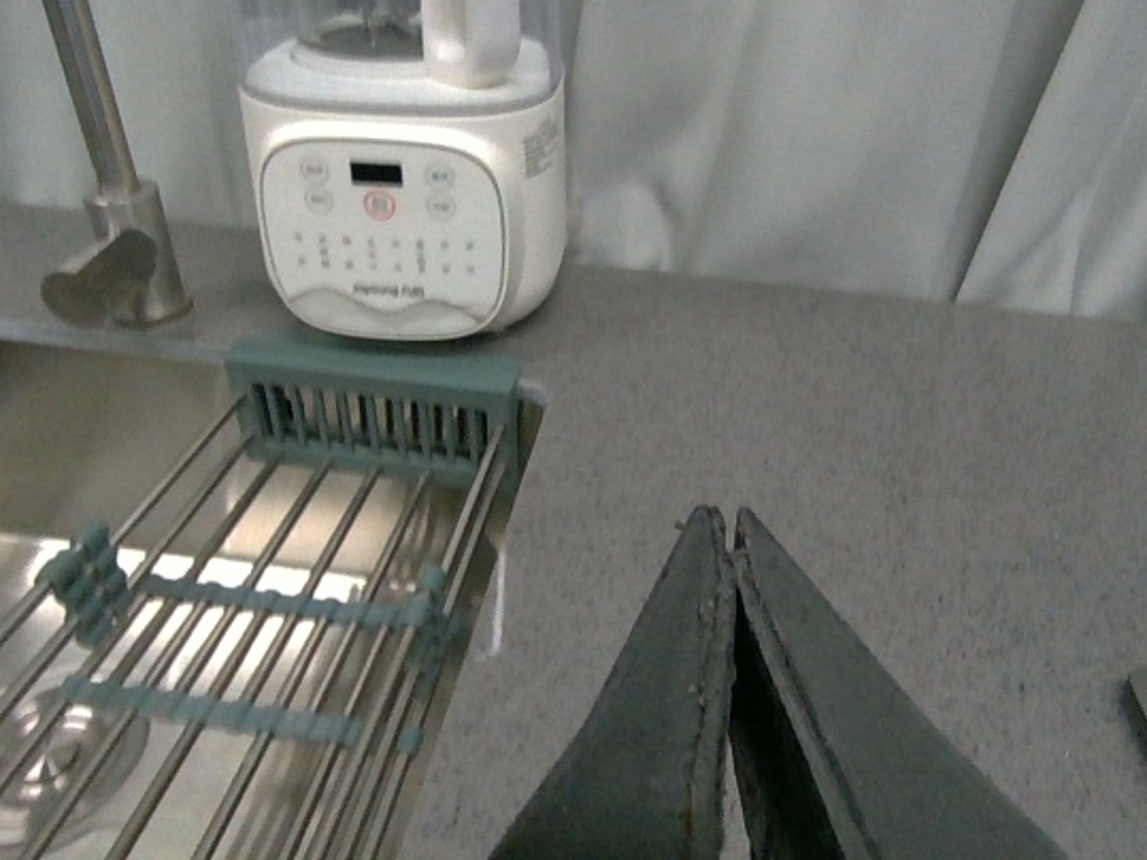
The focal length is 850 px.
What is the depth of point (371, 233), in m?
0.509
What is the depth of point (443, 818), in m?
0.313
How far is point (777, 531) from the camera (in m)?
0.455
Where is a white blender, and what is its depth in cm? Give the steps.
Pixel: (447, 52)
Endpoints: (240, 92), (563, 79)
Size in the image = √((563 - 240)² + (92 - 79)²) = 323 px
Physical size ≈ 19.5 cm
Distance from the camera = focal length · physical size / size in the image = 850 · 19.5 / 323 = 51.3 cm
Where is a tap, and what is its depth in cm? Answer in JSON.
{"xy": [126, 279], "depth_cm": 53.2}
